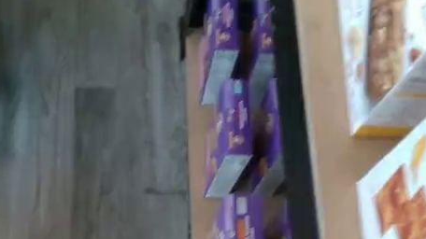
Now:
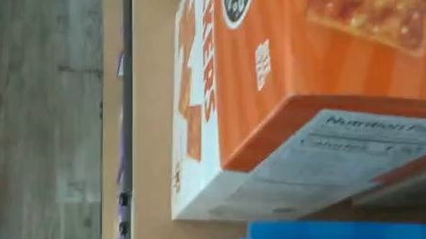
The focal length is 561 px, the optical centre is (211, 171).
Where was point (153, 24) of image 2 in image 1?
[335, 194]
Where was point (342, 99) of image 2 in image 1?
out of view
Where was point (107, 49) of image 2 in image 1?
[194, 172]
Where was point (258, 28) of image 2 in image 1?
out of view
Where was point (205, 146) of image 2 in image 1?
out of view
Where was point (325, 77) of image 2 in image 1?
out of view
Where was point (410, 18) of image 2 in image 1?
out of view
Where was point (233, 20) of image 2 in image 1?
out of view
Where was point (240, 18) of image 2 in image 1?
out of view
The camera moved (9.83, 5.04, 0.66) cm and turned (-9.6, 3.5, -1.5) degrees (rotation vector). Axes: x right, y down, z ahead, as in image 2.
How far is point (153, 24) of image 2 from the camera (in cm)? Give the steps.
In image 1: (335, 194)
Lens distortion: small
With the camera's turn undone = (335, 194) rotated by (9.6, -3.5, 1.5) degrees = (301, 103)
Shift in x = 301 - 153 = 148 px
Pixels from centre = 301 - 211 = 90 px
Depth = (focal length * move right - pixels from centre * move ahead) / shift = (561 * 9.83 - 90 * 0.66) / 148 = (5514.63 - 59.4) / 148 = 5455.23 / 148 = 36.9 cm
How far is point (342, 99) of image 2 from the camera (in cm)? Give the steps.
In image 1: out of view, so can't triangulate
Depth ~ 14.5 cm
